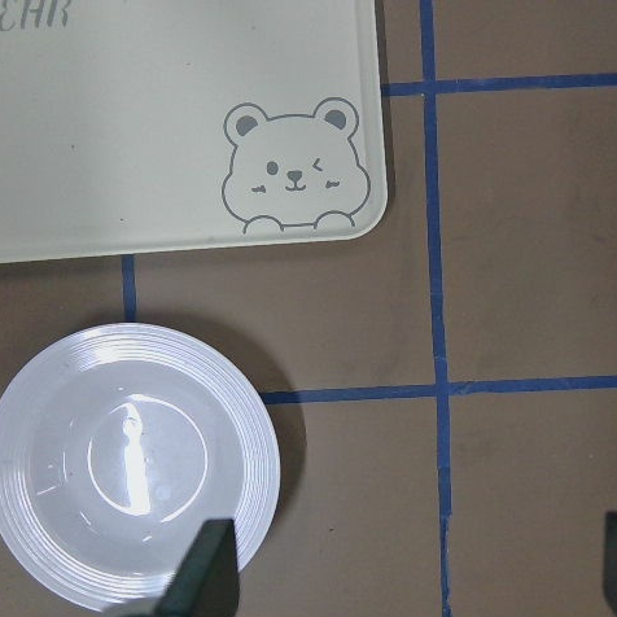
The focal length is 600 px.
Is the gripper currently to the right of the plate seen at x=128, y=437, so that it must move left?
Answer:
yes
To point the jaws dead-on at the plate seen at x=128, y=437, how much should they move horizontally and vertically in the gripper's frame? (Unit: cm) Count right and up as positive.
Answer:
-20.6, -7.1
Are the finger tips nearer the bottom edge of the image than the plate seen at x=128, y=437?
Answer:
yes
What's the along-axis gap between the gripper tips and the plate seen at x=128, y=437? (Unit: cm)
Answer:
31.1
